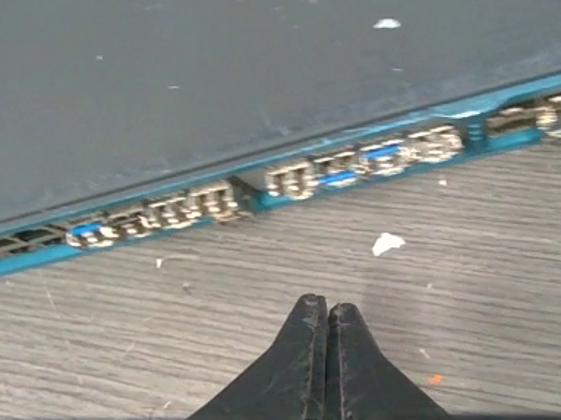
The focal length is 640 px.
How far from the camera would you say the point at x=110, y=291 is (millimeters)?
approx. 236 mm

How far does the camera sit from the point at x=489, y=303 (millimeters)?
approx. 192 mm

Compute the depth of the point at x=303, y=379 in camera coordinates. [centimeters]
approx. 9.4 cm

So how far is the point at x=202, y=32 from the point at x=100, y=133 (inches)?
approx. 1.7 in

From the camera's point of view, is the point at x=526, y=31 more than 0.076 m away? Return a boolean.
true

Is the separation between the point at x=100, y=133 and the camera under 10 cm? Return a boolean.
false

